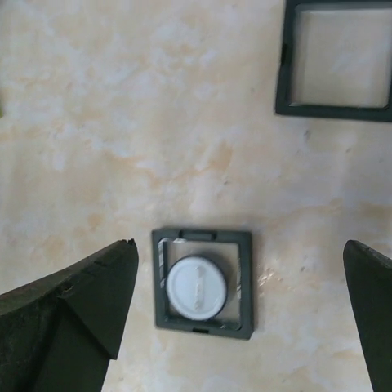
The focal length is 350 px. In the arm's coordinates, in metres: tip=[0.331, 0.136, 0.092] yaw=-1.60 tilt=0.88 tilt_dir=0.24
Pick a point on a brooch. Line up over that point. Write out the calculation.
Brooch: pixel (197, 287)
Spot straight below the gripper: (277, 227)
Offset right in the image ≈ -0.050 m
Offset up in the image ≈ -0.040 m
Image right, in the arm's axes = (cos(yaw), sin(yaw)) = (cos(-1.60), sin(-1.60)) = (-0.029, -1.000)
Image up, in the arm's axes = (-sin(yaw), cos(yaw)) = (1.000, -0.029)
Move = offset right · image right + offset up · image up = -0.050 · (-0.029, -1.000) + (-0.040) · (1.000, -0.029) = (-0.039, 0.051) m
New position = tip + move = (0.331, 0.136) + (-0.039, 0.051) = (0.292, 0.187) m
Distance to move = √((-0.039)² + 0.051²) = 0.064 m
Lined up already (within 0.02 m)? 0.064 ≥ 0.02, so no
